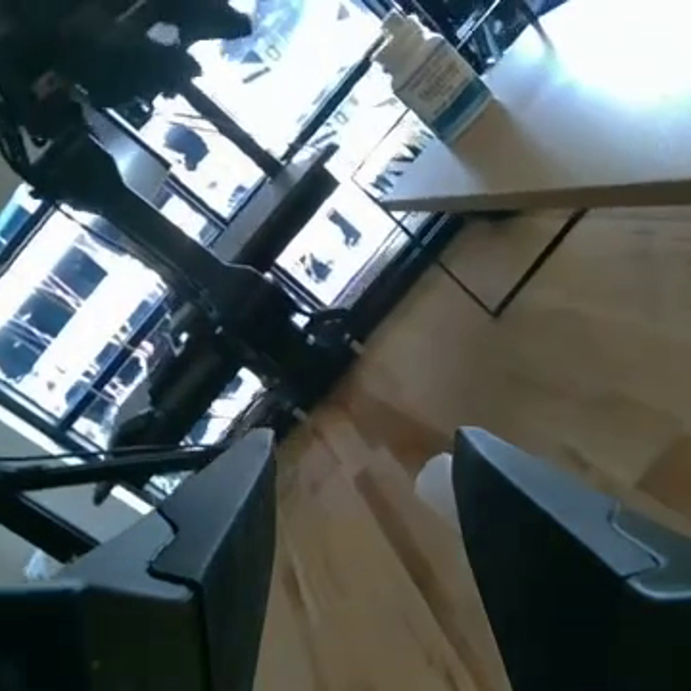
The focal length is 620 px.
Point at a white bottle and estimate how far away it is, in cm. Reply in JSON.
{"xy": [442, 89], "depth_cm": 43.8}
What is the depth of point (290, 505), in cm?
63.1
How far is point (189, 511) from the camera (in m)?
0.073
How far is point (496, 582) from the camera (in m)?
0.087
